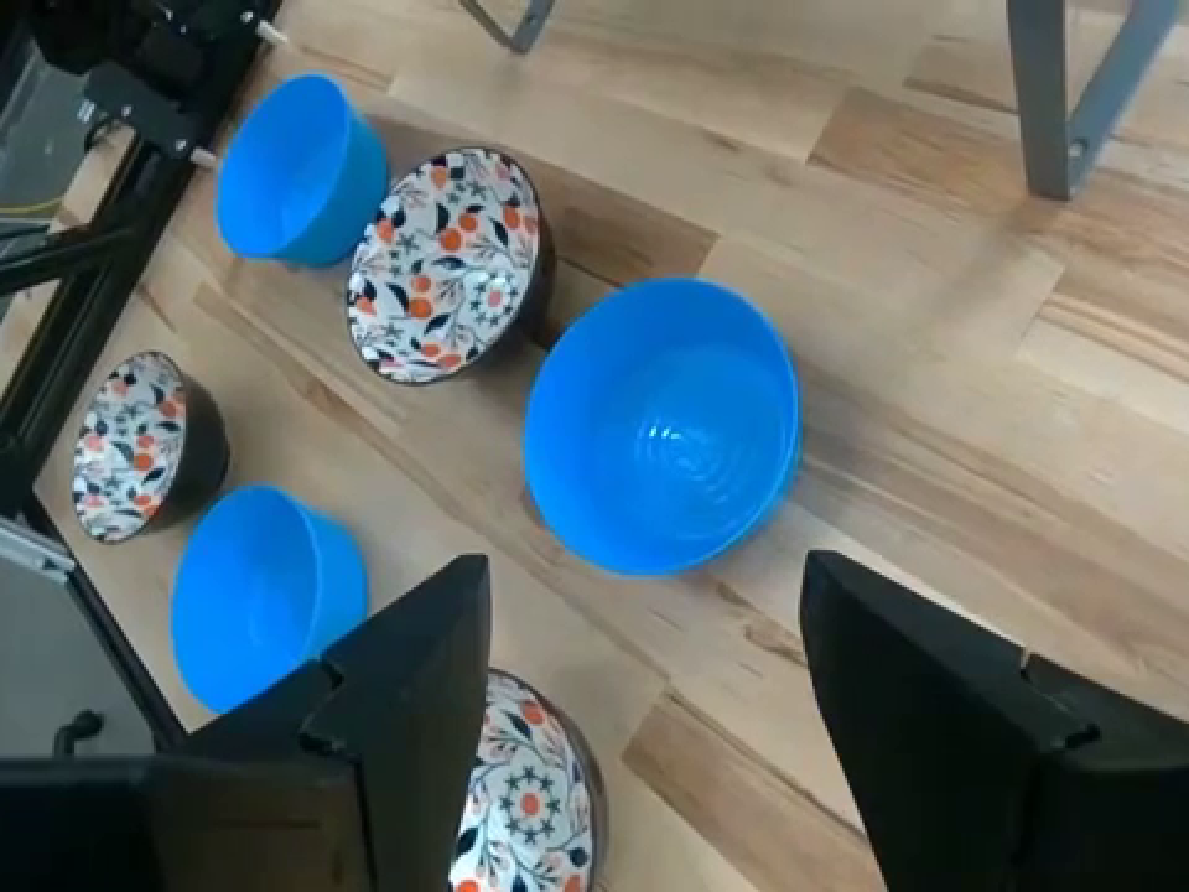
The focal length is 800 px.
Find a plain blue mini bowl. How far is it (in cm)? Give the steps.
Location: (303, 182)
Opposite edges: (256, 256), (348, 103)
Span in pixels = √((348 − 256)² + (256 − 103)²) = 179 px
Physical span ≈ 11.1 cm
Distance = focal length × physical span / span in pixels = 800 × 11.1 / 179 = 49.6 cm
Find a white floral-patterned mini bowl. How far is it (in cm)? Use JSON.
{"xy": [533, 818], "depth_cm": 34.3}
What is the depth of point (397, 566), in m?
0.434
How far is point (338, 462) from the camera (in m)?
0.474
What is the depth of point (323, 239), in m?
0.479
